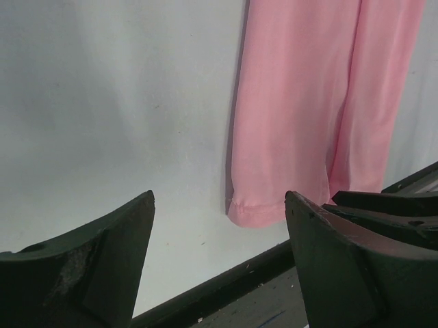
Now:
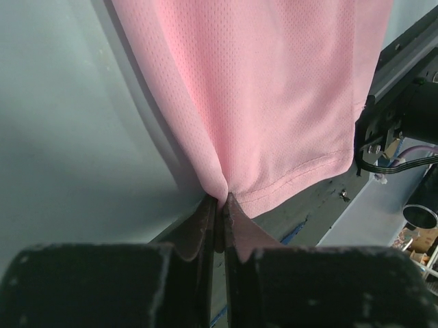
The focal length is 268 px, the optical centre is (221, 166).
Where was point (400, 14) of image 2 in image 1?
[397, 171]
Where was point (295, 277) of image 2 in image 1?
on the gripper
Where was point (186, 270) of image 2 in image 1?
on the gripper
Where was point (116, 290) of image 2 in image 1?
on the gripper
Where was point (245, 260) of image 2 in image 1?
on the gripper
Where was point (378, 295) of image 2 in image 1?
on the gripper
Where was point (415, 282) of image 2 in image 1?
on the gripper
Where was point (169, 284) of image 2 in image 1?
on the gripper
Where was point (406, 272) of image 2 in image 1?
on the gripper
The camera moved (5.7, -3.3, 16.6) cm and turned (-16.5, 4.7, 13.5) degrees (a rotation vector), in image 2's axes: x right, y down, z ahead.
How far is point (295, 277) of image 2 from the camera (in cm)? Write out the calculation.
Same point in image 1: it moves with the camera, so can't triangulate
Depth ≈ 3.2 cm
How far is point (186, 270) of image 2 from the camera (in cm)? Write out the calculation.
Same point in image 1: it moves with the camera, so can't triangulate
Depth ≈ 4.5 cm
